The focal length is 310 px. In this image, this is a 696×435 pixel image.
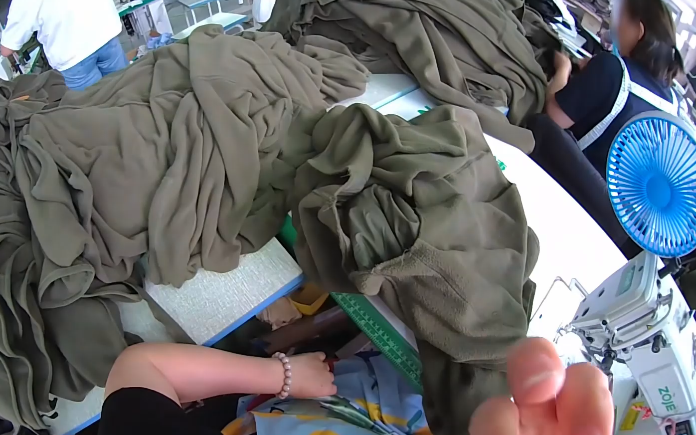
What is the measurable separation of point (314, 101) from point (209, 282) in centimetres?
35.9

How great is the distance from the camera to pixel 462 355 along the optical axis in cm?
28.4

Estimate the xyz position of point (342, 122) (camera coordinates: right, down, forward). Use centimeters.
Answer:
(-0.7, -14.6, 46.0)

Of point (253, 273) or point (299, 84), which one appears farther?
point (299, 84)

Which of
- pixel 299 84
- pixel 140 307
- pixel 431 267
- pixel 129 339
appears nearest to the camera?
pixel 431 267

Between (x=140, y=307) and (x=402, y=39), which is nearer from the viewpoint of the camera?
(x=140, y=307)

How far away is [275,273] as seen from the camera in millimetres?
418

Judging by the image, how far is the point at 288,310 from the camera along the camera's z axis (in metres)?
0.790

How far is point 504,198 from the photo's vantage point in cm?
45.0

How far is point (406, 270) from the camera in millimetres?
287

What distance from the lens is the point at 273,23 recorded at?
2.769 ft

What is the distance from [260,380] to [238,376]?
0.092ft

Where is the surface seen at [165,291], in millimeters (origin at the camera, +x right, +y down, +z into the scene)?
(-265, 109, 385)

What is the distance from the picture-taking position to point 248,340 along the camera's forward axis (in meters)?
0.723

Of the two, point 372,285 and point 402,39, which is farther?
point 402,39

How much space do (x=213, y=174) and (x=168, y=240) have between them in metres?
0.106

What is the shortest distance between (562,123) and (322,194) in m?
0.775

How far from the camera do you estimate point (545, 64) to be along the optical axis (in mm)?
970

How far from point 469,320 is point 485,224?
0.169m

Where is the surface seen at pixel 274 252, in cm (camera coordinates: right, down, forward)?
(-10.6, 5.0, 43.3)

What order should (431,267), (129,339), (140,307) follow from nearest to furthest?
(431,267), (129,339), (140,307)

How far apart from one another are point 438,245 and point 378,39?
1.880ft

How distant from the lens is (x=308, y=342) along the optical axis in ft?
3.490
